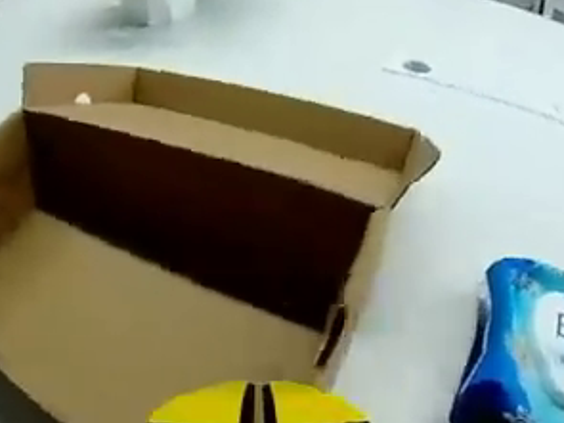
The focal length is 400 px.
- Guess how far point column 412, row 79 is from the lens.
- 48 centimetres
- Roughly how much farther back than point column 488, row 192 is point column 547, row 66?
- 23 centimetres
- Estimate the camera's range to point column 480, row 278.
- 27 centimetres
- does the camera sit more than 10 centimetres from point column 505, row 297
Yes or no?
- yes
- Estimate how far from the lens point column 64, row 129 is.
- 26 centimetres
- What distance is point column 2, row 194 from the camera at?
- 28 centimetres
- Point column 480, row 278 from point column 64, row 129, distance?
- 33 centimetres
